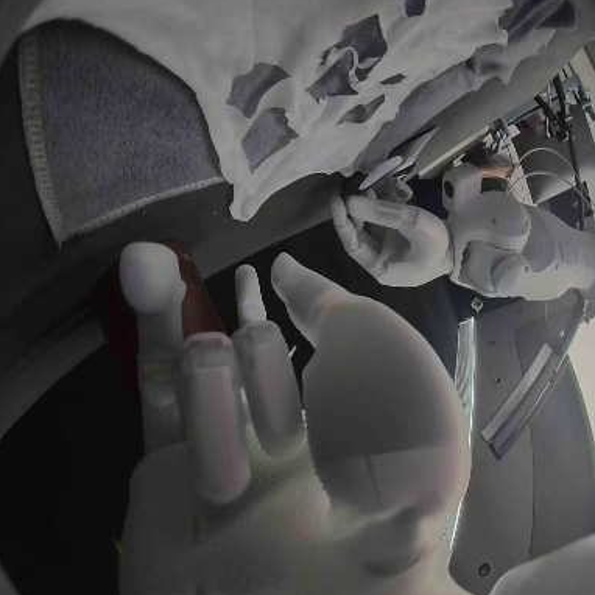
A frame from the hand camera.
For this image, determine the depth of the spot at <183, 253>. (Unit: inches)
5.6
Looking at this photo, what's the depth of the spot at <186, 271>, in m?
0.137
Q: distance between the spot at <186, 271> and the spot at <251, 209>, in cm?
6.9
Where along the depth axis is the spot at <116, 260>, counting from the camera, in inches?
4.0
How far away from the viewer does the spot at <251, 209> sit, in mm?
171
